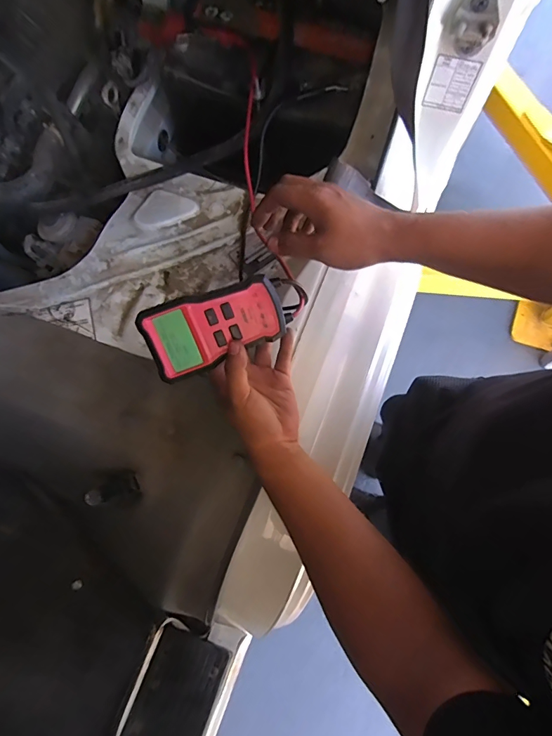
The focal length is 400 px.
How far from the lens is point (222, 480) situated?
0.473 m

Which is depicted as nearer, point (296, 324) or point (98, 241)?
point (296, 324)

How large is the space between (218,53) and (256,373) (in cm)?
47.5

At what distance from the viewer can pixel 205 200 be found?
61.8cm

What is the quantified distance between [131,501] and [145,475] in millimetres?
35

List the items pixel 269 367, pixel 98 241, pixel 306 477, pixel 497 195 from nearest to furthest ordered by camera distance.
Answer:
1. pixel 306 477
2. pixel 269 367
3. pixel 98 241
4. pixel 497 195

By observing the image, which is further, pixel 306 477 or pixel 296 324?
pixel 296 324

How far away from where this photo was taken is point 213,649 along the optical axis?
2.203ft

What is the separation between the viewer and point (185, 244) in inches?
23.42

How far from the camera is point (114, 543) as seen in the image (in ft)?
2.028

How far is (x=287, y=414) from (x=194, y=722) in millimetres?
560

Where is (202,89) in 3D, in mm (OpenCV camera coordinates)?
(-114, -433, 644)

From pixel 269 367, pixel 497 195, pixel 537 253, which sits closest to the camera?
pixel 537 253

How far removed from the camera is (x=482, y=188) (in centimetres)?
161.1

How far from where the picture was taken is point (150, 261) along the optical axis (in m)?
0.579

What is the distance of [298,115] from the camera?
1.953 feet

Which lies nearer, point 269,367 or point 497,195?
point 269,367

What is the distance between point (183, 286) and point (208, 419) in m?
0.200

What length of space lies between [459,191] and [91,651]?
1.846 m

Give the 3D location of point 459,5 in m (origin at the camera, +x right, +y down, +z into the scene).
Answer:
(0.184, -0.363, 0.413)

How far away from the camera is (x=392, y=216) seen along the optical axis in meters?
0.377

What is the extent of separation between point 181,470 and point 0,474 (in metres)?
0.380

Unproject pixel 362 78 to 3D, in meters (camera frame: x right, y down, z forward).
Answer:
(0.121, -0.406, 0.577)
